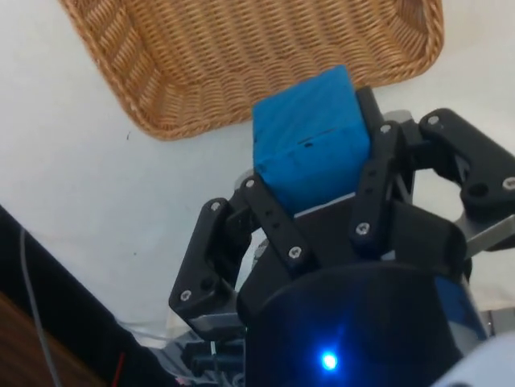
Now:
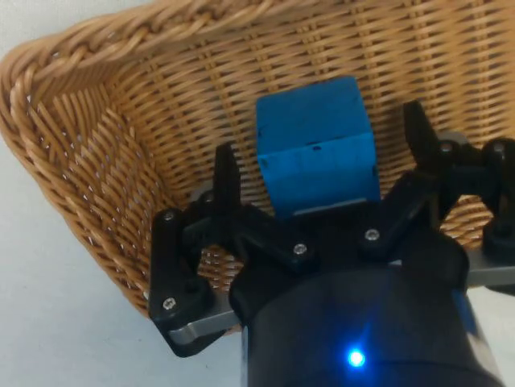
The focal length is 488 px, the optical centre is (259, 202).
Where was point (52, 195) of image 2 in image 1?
[79, 28]
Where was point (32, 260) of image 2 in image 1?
[69, 108]
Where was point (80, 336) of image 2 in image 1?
[100, 175]
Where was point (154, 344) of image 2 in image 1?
[149, 184]
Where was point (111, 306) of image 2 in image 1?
[119, 149]
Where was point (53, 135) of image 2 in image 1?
out of view
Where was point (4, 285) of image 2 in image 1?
[52, 128]
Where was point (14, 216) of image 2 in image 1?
[59, 72]
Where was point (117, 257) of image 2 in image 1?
[114, 74]
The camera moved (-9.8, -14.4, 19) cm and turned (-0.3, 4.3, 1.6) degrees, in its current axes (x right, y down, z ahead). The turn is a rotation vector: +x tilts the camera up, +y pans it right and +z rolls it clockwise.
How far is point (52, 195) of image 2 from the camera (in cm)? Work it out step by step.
Same point in image 1: (79, 28)
Lens distortion: small
Corrected for the turn = (79, 28) rotated by (0.3, -4.3, -1.6) degrees = (31, 25)
Shift in y = 25 - 195 = -170 px
Pixels from centre = 25 - 202 = -177 px
Depth = (focal length * move down - pixels from centre * move ahead) / shift = (488 * (-14.4) - (-177) * 19) / (-170) = (-7027.2 - (-3363)) / (-170) = -3664.2 / (-170) = 21.6 cm
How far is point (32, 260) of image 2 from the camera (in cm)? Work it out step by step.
Same point in image 1: (69, 108)
Lens distortion: small
Corrected for the turn = (69, 108) rotated by (0.3, -4.3, -1.6) degrees = (23, 108)
Shift in y = 108 - 260 = -152 px
Pixels from centre = 108 - 202 = -94 px
Depth = (focal length * move down - pixels from centre * move ahead) / shift = (488 * (-14.4) - (-94) * 19) / (-152) = (-7027.2 - (-1786)) / (-152) = -5241.2 / (-152) = 34.5 cm
